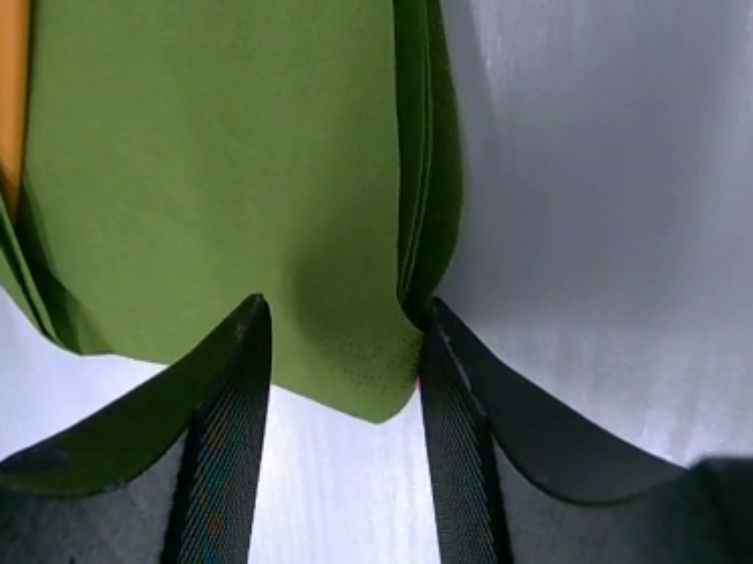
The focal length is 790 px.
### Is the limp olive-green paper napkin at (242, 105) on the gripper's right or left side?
left

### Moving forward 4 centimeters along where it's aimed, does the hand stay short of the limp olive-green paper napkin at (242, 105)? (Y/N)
N

